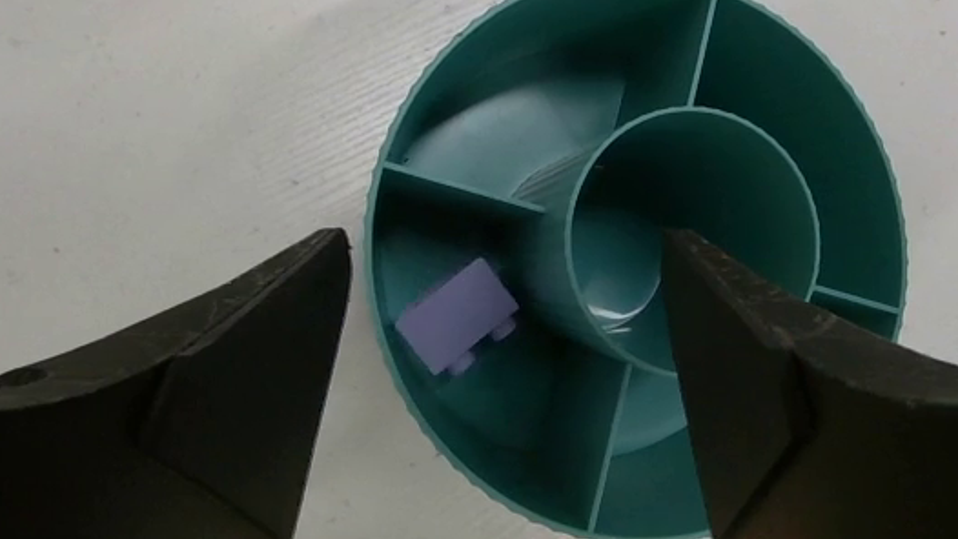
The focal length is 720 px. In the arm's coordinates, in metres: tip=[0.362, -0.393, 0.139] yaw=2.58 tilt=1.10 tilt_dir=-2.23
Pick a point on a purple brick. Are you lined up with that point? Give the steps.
Purple brick: pixel (472, 306)
Spot straight below the gripper: (466, 262)
Offset right in the picture ≈ 0.002 m
Offset up in the picture ≈ -0.013 m
Picture right, in the arm's axes = (cos(yaw), sin(yaw)) = (cos(2.58), sin(2.58)) = (-0.846, 0.533)
Picture up, in the arm's axes = (-sin(yaw), cos(yaw)) = (-0.533, -0.846)
Move = offset right · picture right + offset up · picture up = 0.002 · (-0.846, 0.533) + (-0.013) · (-0.533, -0.846) = (0.005, 0.012) m
Goal = tip + move = (0.362, -0.393) + (0.005, 0.012) = (0.367, -0.381) m
Length of the move = √(0.005² + 0.012²) = 0.013 m
Lined up (within 0.02 m)? 0.013 < 0.02, so yes
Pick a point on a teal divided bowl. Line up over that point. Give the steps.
Teal divided bowl: pixel (618, 106)
Spot straight below the gripper: (466, 262)
Offset right in the picture ≈ 0.060 m
Offset up in the picture ≈ 0.060 m
Picture right, in the arm's axes = (cos(yaw), sin(yaw)) = (cos(2.58), sin(2.58)) = (-0.846, 0.533)
Picture up, in the arm's axes = (-sin(yaw), cos(yaw)) = (-0.533, -0.846)
Move = offset right · picture right + offset up · picture up = 0.060 · (-0.846, 0.533) + 0.060 · (-0.533, -0.846) = (-0.083, -0.019) m
Goal = tip + move = (0.362, -0.393) + (-0.083, -0.019) = (0.279, -0.412) m
Length of the move = √((-0.083)² + (-0.019)²) = 0.085 m
Lined up already (within 0.02 m)? 0.085 ≥ 0.02, so no
